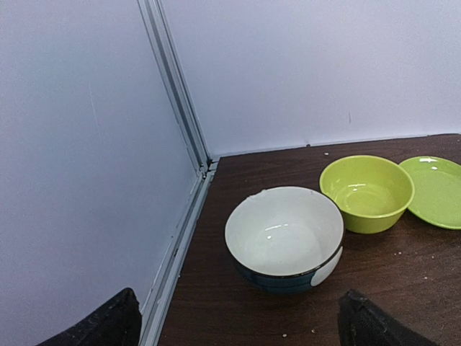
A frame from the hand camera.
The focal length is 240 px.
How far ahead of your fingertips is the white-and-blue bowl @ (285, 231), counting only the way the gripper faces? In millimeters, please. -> 149 mm.
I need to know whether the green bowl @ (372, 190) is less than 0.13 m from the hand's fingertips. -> No.
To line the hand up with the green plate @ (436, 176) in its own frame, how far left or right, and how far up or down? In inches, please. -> Right by 12 in; down by 1 in.
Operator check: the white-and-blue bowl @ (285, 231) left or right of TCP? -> Right.
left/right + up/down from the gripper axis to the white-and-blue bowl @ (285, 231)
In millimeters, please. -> Right by 51 mm; down by 70 mm.
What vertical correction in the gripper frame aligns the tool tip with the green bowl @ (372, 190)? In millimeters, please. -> Down by 44 mm.
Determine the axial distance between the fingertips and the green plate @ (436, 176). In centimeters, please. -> 21 cm.
